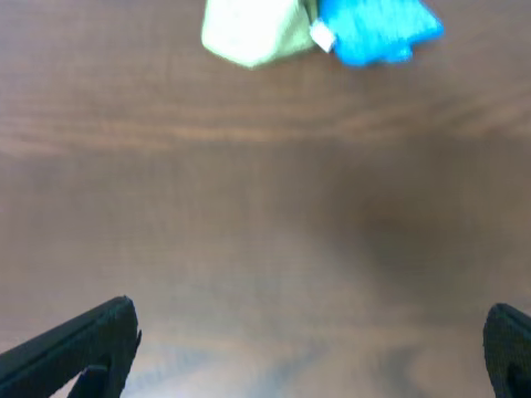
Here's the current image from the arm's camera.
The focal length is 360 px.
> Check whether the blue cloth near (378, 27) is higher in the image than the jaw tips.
yes
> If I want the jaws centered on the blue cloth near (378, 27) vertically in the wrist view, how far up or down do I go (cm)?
7.8 centimetres up
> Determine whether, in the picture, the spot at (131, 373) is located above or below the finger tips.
below
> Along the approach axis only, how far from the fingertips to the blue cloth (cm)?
30.9 centimetres
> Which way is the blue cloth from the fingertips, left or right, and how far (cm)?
6.6 centimetres right
